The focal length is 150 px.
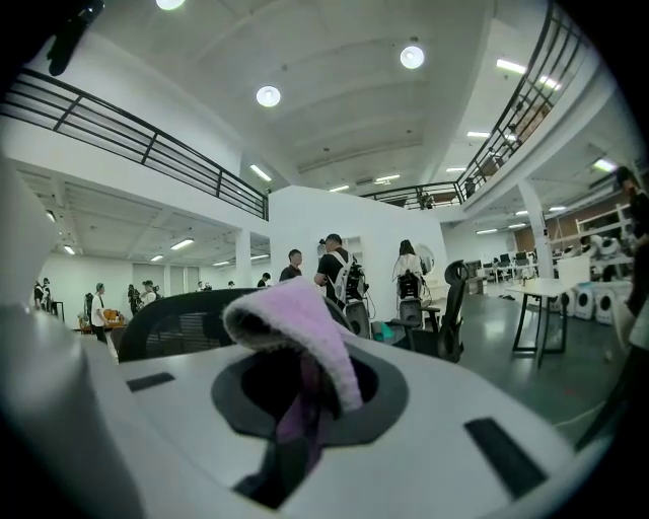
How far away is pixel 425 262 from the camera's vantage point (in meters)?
2.56

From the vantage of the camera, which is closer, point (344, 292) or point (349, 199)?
point (344, 292)

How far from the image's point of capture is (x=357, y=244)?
2.85 m

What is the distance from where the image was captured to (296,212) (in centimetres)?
348.9

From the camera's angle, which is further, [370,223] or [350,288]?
[370,223]

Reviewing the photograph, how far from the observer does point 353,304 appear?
1.59m

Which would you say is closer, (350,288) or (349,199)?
(350,288)

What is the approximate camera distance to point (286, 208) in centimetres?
362.1

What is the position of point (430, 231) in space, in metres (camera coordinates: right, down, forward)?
(2.223, -0.521, 2.594)

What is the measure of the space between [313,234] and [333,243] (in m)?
1.45

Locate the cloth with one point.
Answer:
(295, 324)

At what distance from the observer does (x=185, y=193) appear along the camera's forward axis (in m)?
1.81

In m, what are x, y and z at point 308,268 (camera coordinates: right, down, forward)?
(-0.177, 0.209, 3.182)

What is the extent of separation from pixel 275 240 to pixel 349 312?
8.764 feet

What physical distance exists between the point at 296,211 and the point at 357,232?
151.3 centimetres

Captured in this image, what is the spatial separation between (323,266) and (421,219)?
7.820ft

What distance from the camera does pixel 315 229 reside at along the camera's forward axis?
3.23 metres

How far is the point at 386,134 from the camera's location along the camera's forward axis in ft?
13.72
